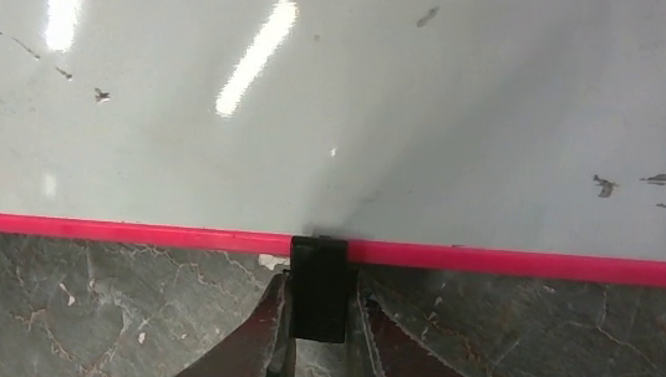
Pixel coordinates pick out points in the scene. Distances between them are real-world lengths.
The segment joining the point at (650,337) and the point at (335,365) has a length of 83 mm.
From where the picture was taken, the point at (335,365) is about 153 mm away.
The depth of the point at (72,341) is 179 mm.
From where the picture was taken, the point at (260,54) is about 122 mm away.
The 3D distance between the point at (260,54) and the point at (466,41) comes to 45 mm.
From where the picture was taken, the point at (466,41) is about 113 mm away.
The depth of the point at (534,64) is 112 mm.
